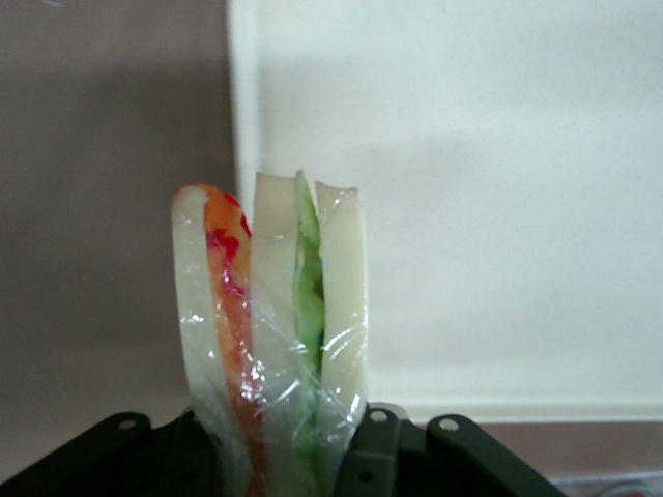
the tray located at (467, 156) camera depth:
201 mm
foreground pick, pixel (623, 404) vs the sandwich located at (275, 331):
the sandwich located at (275, 331)
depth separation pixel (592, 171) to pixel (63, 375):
45 mm
